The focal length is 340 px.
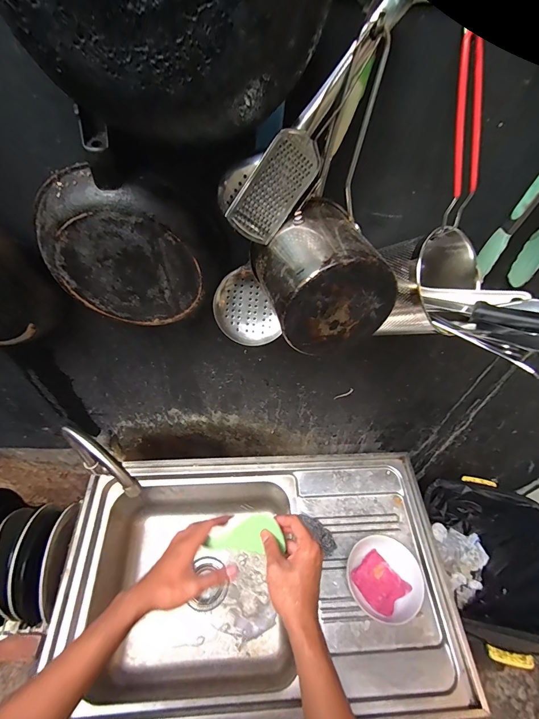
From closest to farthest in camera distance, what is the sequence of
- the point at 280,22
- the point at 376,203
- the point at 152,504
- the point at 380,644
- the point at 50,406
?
1. the point at 280,22
2. the point at 376,203
3. the point at 380,644
4. the point at 50,406
5. the point at 152,504

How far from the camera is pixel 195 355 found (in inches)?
24.65

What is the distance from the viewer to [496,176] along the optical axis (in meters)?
0.387

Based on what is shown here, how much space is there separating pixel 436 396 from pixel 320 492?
0.349m

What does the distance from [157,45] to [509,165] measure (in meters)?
0.371

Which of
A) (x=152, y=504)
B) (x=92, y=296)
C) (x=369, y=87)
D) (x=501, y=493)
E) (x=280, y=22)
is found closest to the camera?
(x=280, y=22)

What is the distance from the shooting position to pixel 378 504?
2.689 ft

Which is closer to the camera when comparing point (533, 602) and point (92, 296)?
point (92, 296)

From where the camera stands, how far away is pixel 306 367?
2.176 feet

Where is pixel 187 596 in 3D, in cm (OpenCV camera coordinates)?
(-11.1, 32.0, 46.6)

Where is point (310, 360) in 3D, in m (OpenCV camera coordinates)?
(0.078, 0.002, 0.649)

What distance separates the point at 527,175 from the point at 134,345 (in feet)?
1.958

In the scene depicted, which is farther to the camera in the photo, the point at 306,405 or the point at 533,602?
the point at 533,602

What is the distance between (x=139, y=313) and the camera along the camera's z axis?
1.589 ft

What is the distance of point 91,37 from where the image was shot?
221 millimetres

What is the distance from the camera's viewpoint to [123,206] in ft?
1.181

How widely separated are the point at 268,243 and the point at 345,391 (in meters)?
0.453

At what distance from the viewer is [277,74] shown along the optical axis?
248mm

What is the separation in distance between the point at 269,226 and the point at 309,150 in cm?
7.5

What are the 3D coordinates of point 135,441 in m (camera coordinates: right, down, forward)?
(-0.343, 0.210, 0.882)

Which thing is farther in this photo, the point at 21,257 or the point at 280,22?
the point at 21,257

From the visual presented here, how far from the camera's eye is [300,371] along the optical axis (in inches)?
26.60

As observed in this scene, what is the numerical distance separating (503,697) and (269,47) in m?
1.819
